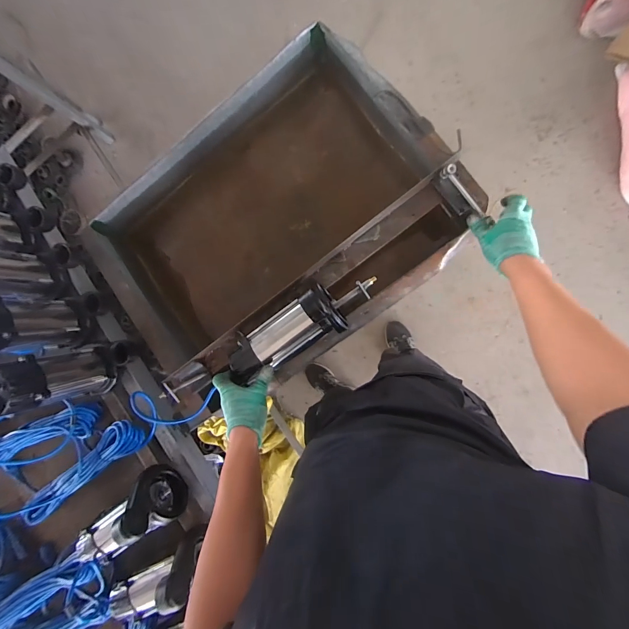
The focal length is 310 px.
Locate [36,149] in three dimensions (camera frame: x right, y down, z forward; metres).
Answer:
(-1.410, -0.836, 1.585)

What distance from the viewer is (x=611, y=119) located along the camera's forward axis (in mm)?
1227

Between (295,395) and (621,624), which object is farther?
(295,395)

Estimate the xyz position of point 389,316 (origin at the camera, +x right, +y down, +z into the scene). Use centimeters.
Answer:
(33.4, 1.0, 138.7)

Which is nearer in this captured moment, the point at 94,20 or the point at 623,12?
the point at 623,12

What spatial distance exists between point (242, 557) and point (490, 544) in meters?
0.348

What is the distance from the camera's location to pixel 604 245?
1.250 metres

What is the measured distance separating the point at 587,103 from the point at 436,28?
0.678 meters

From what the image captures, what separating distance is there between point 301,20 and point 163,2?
0.702 metres

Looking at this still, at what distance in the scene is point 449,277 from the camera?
1.297m

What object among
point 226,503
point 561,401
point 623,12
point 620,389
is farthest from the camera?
point 623,12

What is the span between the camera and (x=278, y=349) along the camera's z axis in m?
0.594

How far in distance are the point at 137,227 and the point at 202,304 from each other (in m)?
0.261

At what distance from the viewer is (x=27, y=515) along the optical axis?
703 millimetres

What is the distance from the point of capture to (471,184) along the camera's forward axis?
2.037 ft

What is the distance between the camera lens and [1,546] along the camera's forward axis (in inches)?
30.08

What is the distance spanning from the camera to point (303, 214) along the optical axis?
0.848 m

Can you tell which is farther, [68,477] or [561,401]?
[68,477]

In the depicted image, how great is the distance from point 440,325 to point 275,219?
2.808 ft

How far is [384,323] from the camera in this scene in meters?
1.388

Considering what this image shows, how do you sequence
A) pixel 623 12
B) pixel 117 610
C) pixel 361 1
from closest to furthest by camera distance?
1. pixel 117 610
2. pixel 623 12
3. pixel 361 1

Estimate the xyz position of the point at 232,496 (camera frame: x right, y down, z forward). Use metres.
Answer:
(-0.116, 0.256, 0.439)
